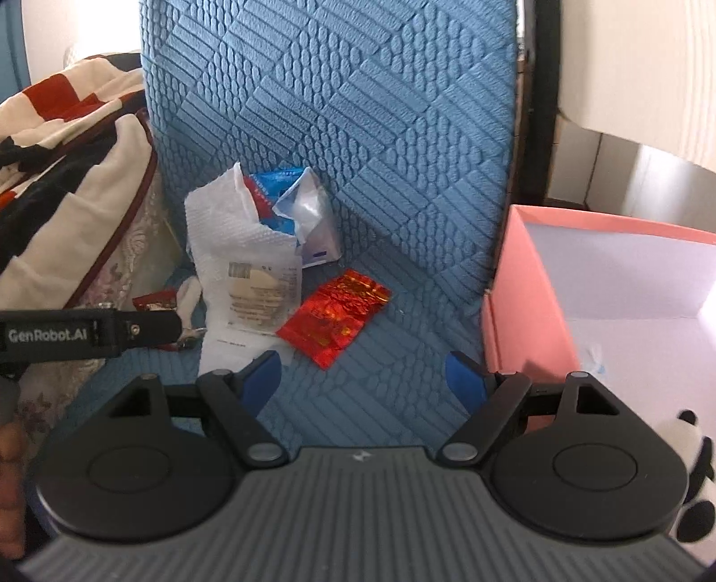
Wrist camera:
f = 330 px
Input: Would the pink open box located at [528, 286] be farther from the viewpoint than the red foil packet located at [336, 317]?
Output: no
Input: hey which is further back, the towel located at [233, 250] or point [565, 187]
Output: point [565, 187]
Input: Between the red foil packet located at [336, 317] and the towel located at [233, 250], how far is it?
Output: roughly 11.2cm
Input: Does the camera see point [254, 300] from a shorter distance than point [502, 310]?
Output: no
